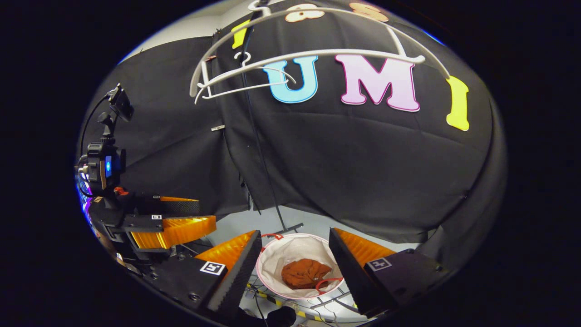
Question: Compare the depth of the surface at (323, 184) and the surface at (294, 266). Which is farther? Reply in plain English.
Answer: The surface at (323, 184) is the more distant one.

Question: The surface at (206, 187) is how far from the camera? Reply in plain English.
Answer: 40.9 inches.

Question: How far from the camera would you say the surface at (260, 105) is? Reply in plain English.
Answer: The depth is 30.6 inches.

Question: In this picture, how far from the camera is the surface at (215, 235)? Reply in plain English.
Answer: About 40.9 inches.

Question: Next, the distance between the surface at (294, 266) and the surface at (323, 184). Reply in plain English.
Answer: Just about 22.7 inches.

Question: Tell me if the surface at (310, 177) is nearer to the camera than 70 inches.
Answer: yes

